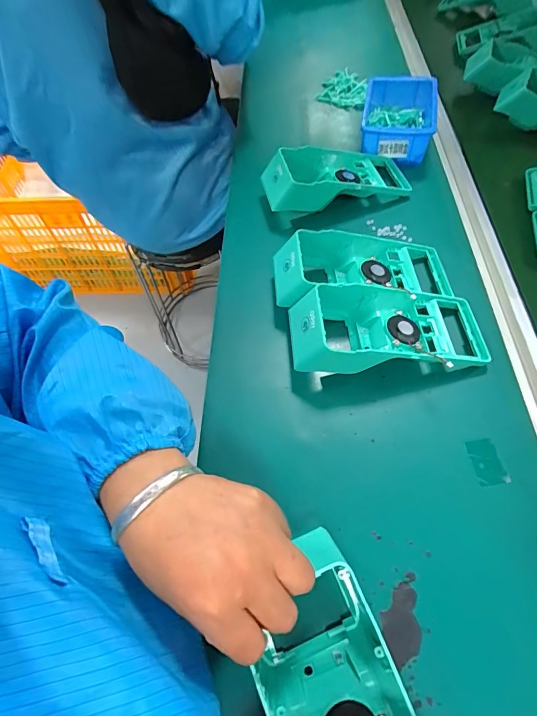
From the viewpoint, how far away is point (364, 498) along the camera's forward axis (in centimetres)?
32.8

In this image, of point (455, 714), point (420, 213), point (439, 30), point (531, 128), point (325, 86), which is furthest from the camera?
point (439, 30)

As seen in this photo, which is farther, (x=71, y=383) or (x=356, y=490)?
(x=356, y=490)

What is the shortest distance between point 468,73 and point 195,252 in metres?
0.579

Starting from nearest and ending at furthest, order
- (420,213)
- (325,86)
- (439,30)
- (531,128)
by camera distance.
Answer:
1. (420,213)
2. (531,128)
3. (325,86)
4. (439,30)

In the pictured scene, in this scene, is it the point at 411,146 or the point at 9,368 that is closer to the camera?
the point at 9,368

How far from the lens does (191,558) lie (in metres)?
0.206

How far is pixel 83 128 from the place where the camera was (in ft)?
2.092

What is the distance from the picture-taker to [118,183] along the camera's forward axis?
709 mm

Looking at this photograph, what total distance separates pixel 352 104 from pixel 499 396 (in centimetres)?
55.4

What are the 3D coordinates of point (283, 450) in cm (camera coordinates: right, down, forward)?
(1.4, 8.5, 36.1)

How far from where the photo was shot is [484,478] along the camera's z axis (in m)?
0.331

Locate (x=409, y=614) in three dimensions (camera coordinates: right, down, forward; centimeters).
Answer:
(10.2, 18.7, 28.5)

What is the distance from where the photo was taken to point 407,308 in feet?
1.337

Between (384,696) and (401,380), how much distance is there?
0.241m

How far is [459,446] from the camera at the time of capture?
0.347 meters

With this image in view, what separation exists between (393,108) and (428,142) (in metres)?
0.109

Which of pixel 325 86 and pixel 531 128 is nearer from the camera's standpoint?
pixel 531 128

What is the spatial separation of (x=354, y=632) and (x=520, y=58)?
870 millimetres

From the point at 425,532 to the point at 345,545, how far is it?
2.54 inches

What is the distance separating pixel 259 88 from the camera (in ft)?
2.337

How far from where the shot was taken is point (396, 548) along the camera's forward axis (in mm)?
307

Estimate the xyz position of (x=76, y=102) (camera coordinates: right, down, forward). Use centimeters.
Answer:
(-29.0, -38.6, 59.1)
